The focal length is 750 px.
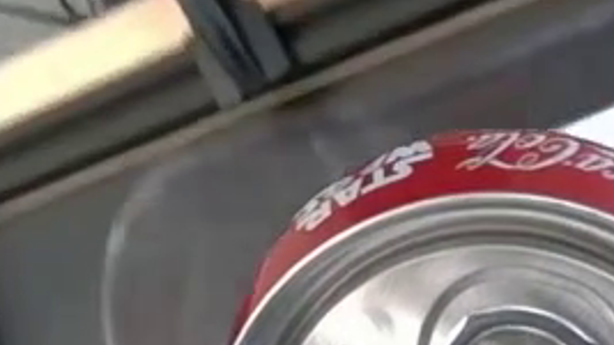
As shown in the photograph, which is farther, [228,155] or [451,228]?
[228,155]

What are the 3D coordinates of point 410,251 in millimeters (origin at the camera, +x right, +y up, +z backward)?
(11, -8, -76)

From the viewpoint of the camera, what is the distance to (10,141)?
0.266m

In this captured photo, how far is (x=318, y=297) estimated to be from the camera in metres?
0.079

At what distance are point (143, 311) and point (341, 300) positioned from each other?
7.89 inches

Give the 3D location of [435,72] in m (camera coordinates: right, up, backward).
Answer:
(0.039, 0.030, -0.226)

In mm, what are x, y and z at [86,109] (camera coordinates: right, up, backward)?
(-69, 19, -255)

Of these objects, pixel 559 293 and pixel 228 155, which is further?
pixel 228 155

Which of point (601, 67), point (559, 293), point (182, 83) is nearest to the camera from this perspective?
point (559, 293)

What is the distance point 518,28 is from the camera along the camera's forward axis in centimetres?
21.7

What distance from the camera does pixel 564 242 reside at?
0.072 m

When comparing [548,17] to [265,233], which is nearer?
[548,17]

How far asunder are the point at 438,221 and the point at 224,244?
0.610ft

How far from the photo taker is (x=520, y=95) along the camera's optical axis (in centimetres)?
21.7

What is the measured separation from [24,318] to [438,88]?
17.4 centimetres

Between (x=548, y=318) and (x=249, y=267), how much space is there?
18.4 centimetres

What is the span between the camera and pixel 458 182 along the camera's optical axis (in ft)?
0.251

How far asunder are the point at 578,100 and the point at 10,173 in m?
0.188

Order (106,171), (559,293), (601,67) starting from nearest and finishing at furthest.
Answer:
(559,293) → (601,67) → (106,171)

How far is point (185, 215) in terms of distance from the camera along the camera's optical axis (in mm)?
261

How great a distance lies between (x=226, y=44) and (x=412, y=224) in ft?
0.508

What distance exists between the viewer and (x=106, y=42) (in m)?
0.247

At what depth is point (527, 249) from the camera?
7.3 centimetres
